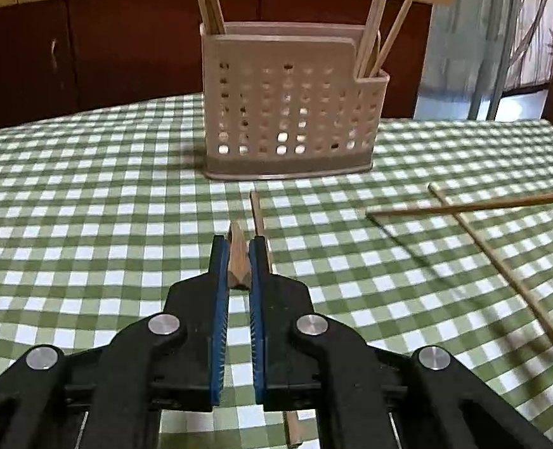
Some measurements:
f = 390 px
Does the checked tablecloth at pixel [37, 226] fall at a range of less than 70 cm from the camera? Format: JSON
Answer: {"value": true}
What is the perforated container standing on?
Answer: A green and white checked tablecloth
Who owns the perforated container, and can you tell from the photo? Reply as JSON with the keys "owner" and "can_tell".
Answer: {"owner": null, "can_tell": false}
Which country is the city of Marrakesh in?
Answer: Morocco
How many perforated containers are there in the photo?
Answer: There is one perforated container.
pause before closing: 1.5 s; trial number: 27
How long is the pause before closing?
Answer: 1.5 s
